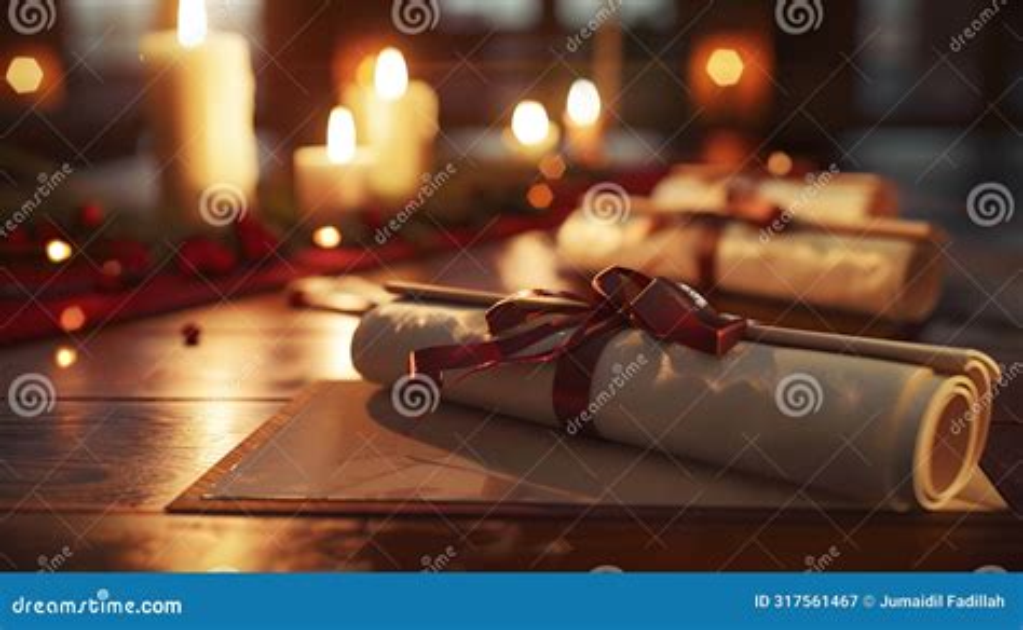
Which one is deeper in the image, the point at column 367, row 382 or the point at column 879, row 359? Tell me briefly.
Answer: That's the point at column 367, row 382.
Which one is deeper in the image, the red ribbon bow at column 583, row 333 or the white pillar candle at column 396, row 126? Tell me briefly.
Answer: That's the white pillar candle.
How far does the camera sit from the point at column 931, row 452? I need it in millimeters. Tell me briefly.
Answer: Maybe 716 mm.
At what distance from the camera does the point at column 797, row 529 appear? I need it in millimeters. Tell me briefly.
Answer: Depth: 683 mm.
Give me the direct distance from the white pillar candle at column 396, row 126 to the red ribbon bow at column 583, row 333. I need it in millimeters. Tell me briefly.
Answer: Somewhere around 562 mm.
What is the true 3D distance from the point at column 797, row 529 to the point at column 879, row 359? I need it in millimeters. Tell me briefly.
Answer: About 83 mm apart.
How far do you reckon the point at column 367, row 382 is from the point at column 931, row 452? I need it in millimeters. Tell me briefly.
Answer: Roughly 263 mm in a straight line.
